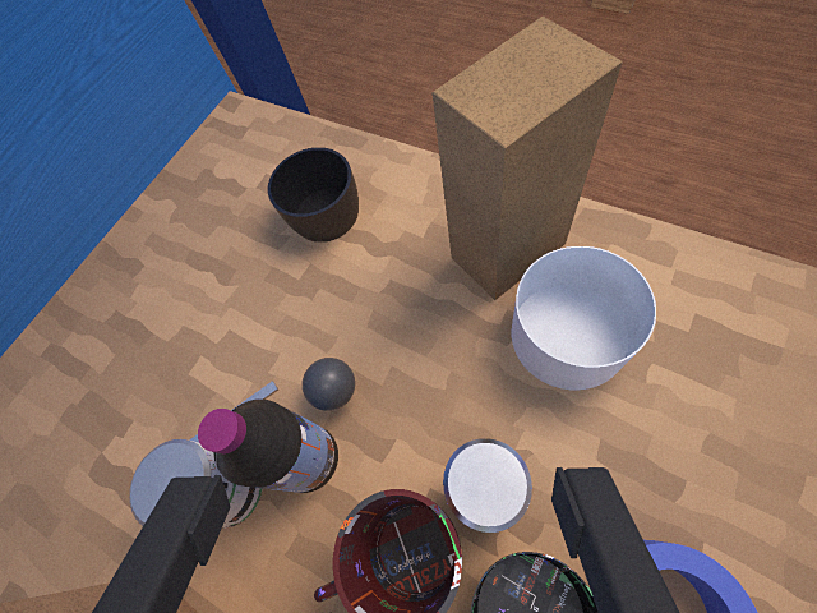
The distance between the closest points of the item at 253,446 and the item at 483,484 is 12.2 centimetres.
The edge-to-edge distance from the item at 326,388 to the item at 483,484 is 13.0 centimetres.
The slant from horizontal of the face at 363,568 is 87 degrees.
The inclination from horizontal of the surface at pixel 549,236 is 90 degrees.
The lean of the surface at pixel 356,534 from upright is 3 degrees.
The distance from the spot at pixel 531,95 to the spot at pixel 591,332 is 27.2 centimetres.
